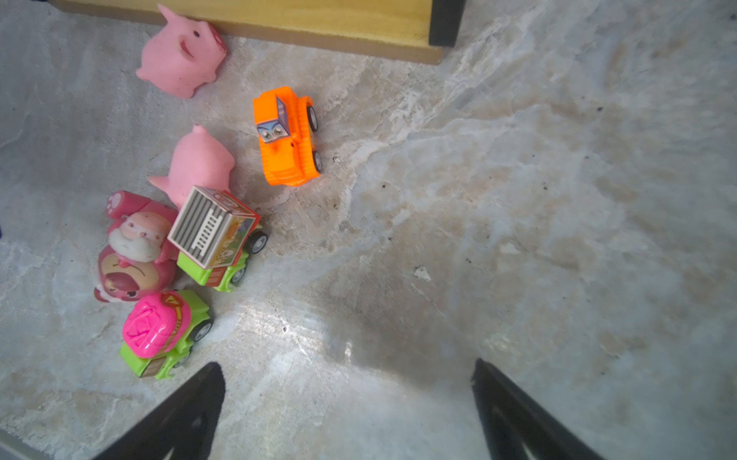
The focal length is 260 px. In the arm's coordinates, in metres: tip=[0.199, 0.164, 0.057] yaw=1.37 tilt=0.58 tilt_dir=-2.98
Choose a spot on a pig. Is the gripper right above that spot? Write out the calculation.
Pig: at (185, 51)
Where the gripper would land: (366, 335)
Error right in the image ≈ -0.096 m
Error up in the image ≈ 0.147 m
Image right, in the arm's axes = (cos(yaw), sin(yaw)) = (cos(1.37), sin(1.37)) = (0.199, 0.980)
Image up, in the arm's axes = (-sin(yaw), cos(yaw)) = (-0.980, 0.199)
Move = error right * image right + error up * image up = -0.096 * (0.199, 0.980) + 0.147 * (-0.980, 0.199) = (-0.163, -0.065) m
Goal = tip + move = (0.199, 0.164) + (-0.163, -0.065) = (0.036, 0.099) m
Distance to move = sqrt((-0.163)^2 + (-0.065)^2) = 0.175 m
Lined up (within 0.02 m)? 0.175 >= 0.02, so no
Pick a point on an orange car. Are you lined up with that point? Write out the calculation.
Orange car: at (285, 115)
Where the gripper would land: (366, 335)
Error right in the image ≈ -0.034 m
Error up in the image ≈ 0.104 m
Image right, in the arm's axes = (cos(yaw), sin(yaw)) = (cos(1.37), sin(1.37)) = (0.199, 0.980)
Image up, in the arm's axes = (-sin(yaw), cos(yaw)) = (-0.980, 0.199)
Move = error right * image right + error up * image up = -0.034 * (0.199, 0.980) + 0.104 * (-0.980, 0.199) = (-0.109, -0.013) m
Goal = tip + move = (0.199, 0.164) + (-0.109, -0.013) = (0.090, 0.151) m
Distance to move = sqrt((-0.109)^2 + (-0.013)^2) = 0.110 m
Lined up (within 0.02 m)? 0.110 >= 0.02, so no
